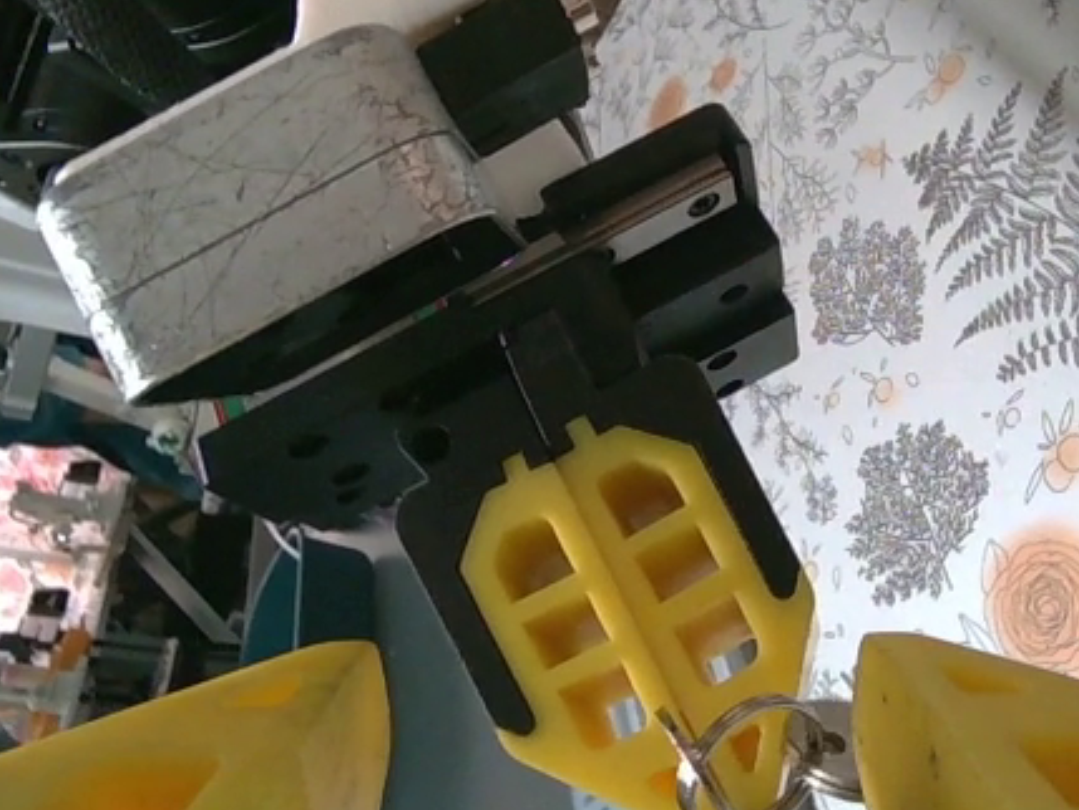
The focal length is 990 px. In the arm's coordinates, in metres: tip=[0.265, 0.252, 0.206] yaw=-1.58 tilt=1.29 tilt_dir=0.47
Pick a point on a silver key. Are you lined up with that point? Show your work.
Silver key: pixel (833, 776)
Where the gripper would land, going straight down: right of the image
Error right in the image ~ -0.031 m
Error up in the image ~ 0.000 m
Image right, in the arm's axes = (cos(yaw), sin(yaw)) = (cos(-1.58), sin(-1.58)) = (-0.009, -1.000)
Image up, in the arm's axes = (-sin(yaw), cos(yaw)) = (1.000, -0.009)
Move = error right * image right + error up * image up = -0.031 * (-0.009, -1.000) + 0.000 * (1.000, -0.009) = (0.000, 0.031) m
Goal = tip + move = (0.265, 0.252) + (0.000, 0.031) = (0.265, 0.283) m
Distance to move = sqrt(0.000**2 + 0.031**2) = 0.031 m
Lined up (within 0.02 m)? 0.031 >= 0.02, so no
